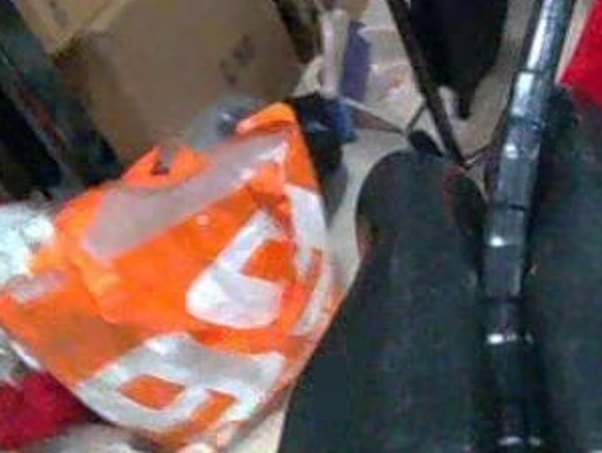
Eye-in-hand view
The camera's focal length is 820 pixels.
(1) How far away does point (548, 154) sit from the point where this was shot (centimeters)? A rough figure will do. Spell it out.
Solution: eight centimetres
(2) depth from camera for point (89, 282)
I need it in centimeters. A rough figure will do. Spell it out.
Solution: ninety-three centimetres
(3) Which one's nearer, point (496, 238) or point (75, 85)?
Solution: point (496, 238)
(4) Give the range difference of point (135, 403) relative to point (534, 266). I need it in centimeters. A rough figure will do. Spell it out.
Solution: ninety-three centimetres
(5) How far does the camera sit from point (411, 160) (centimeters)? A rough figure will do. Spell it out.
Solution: nine centimetres
